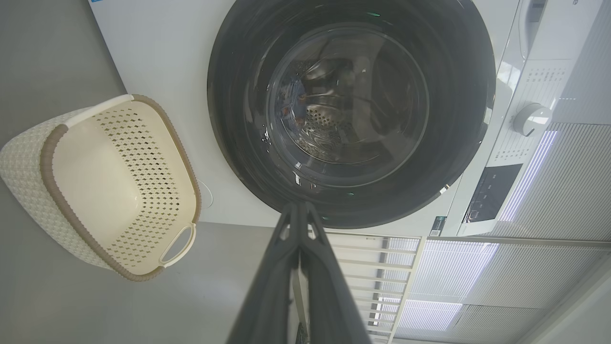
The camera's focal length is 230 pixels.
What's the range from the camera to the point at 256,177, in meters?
0.443 meters

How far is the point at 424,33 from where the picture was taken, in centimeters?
30.1 centimeters

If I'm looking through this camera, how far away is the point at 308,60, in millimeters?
391 millimeters

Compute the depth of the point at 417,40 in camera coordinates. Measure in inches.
12.6 inches

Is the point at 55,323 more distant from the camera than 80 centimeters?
no

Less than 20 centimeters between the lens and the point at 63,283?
no

